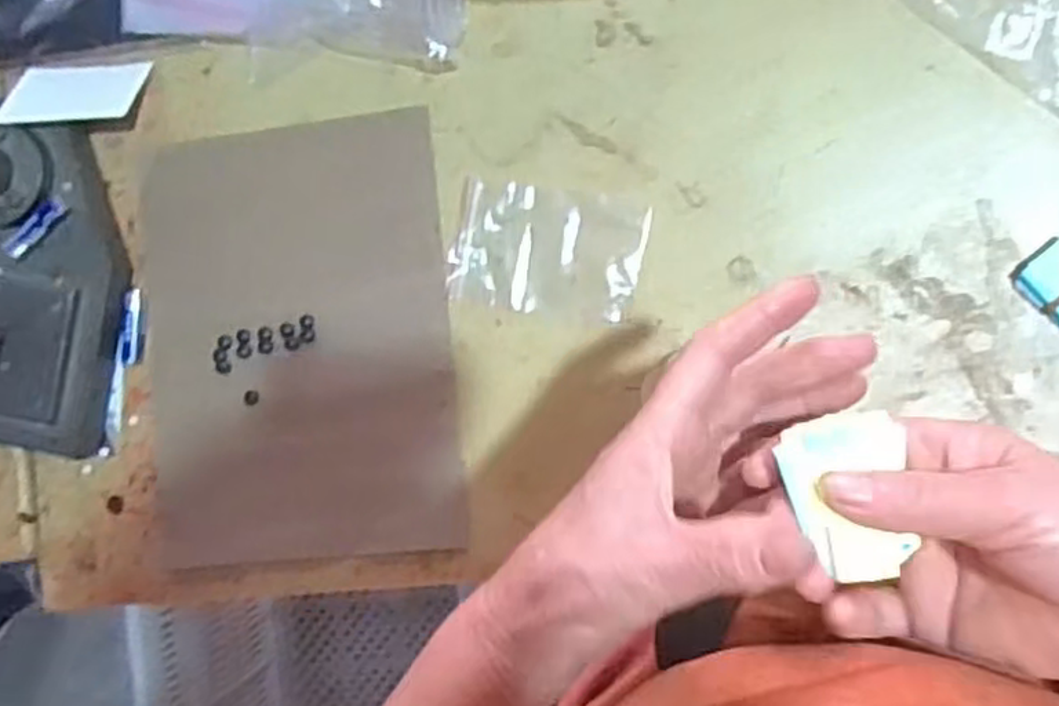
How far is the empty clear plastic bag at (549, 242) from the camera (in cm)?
55.8
